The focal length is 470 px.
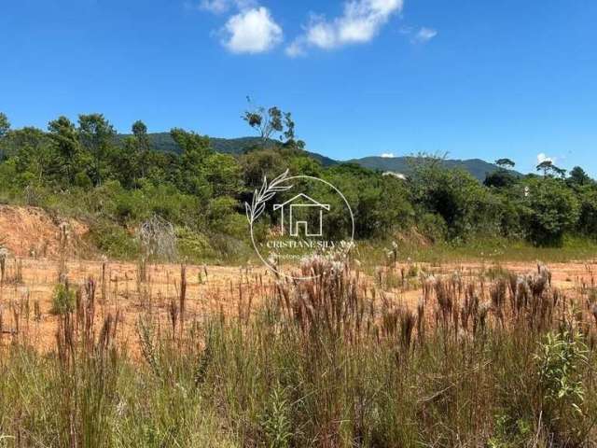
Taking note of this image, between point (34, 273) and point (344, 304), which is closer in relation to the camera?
point (344, 304)

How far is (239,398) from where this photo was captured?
2.51 m

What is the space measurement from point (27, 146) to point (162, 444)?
40566 millimetres

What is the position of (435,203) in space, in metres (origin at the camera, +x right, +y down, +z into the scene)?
(7.64, -1.17, 26.38)

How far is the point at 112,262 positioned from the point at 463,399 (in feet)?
30.1

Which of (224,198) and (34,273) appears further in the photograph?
(224,198)

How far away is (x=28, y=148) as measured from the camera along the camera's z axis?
32.9 m

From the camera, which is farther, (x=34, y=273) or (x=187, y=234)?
(x=187, y=234)

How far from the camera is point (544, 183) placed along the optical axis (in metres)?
28.6

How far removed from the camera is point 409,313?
2.36 m

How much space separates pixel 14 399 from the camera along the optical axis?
2.34 m

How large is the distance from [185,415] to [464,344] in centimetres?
143

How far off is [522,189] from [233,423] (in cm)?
3124

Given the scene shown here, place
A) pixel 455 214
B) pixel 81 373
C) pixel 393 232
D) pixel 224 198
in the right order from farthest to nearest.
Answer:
pixel 455 214 → pixel 393 232 → pixel 224 198 → pixel 81 373

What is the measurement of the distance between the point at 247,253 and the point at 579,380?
1203 cm

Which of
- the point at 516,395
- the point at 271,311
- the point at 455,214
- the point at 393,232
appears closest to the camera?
the point at 516,395

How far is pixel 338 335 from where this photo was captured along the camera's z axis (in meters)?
2.18

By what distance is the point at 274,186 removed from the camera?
16.0 m

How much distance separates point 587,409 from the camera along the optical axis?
2.51 m

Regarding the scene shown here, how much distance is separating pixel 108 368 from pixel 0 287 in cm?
228

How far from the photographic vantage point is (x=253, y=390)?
98.7 inches

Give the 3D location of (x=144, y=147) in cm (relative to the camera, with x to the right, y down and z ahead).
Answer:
(-1111, -554, 3394)

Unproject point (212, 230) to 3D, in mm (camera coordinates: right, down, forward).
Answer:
(-2895, 203, 15820)
